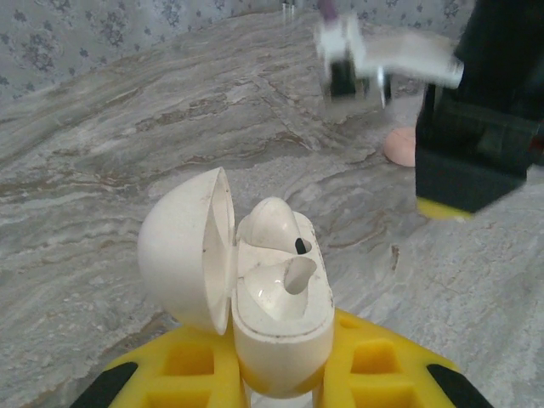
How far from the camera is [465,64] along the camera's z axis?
0.544ft

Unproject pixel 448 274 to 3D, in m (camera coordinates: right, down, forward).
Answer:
(0.125, 0.050, 0.240)

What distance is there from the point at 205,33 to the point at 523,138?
1.894ft

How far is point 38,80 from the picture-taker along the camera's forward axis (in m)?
0.474

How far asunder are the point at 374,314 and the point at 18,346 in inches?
9.09

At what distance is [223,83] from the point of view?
45.6 cm

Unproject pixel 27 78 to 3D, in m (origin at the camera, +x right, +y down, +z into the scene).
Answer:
(-0.350, -0.177, 0.464)

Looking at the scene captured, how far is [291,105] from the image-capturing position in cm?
40.9

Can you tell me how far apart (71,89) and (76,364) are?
39.5cm

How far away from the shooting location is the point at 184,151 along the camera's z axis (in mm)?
349

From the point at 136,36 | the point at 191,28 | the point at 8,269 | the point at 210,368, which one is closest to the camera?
the point at 210,368

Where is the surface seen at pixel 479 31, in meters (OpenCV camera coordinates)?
(0.097, -0.082, 0.157)

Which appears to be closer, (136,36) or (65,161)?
(65,161)

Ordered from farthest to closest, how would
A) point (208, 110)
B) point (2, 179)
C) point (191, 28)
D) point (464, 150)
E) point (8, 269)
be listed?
point (191, 28)
point (208, 110)
point (2, 179)
point (8, 269)
point (464, 150)

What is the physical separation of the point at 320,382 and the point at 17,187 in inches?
14.33

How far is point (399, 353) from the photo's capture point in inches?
2.56

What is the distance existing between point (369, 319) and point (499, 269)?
0.357 feet

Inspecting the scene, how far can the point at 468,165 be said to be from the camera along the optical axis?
0.178m

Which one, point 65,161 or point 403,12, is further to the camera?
point 403,12

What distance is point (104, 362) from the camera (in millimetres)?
202

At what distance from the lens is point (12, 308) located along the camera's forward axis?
0.229 meters

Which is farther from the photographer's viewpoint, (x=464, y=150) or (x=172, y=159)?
(x=172, y=159)
